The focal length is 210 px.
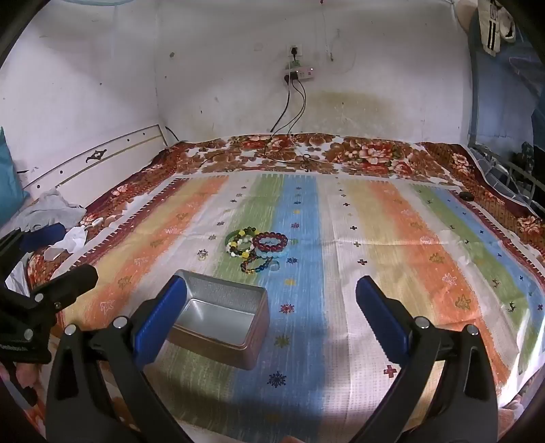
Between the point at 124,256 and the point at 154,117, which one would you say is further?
the point at 154,117

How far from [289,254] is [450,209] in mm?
618

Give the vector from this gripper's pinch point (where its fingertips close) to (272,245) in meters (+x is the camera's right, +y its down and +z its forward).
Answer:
(0.000, 0.015, 0.303)

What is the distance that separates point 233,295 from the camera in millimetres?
283

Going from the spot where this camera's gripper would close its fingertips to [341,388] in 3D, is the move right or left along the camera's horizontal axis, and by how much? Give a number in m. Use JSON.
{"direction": "right", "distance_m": 0.081}

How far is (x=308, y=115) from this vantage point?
3.562 ft

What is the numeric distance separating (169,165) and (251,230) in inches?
32.96

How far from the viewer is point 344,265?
377 millimetres

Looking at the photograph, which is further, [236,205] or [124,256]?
[236,205]

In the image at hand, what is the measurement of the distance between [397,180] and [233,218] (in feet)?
2.246

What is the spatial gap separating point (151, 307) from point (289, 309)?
259 mm

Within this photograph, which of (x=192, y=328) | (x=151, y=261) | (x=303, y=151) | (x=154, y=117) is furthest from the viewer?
(x=154, y=117)

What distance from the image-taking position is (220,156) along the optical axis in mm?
1039

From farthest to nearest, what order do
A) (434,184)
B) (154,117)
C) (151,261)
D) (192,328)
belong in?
(154,117) → (434,184) → (151,261) → (192,328)

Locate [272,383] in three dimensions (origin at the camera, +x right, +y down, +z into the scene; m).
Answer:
(0.001, 0.198, 0.198)

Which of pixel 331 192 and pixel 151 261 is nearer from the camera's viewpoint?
pixel 151 261

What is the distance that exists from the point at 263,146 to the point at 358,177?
1.898 ft

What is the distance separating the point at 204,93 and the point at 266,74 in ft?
1.394

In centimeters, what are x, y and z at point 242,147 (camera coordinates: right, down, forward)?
(-16.9, -41.7, 112.7)

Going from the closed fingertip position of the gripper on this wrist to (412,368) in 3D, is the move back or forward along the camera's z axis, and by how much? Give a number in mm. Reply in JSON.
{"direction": "back", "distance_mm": 88}

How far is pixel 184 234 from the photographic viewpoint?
491mm

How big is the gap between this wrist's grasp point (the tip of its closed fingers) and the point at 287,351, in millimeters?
174

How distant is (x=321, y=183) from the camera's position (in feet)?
2.370

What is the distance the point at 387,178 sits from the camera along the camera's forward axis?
772mm

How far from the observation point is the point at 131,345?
2.14 inches

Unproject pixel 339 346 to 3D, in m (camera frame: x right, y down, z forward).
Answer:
(0.088, 0.165, 0.231)

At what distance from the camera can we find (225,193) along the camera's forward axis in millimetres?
689
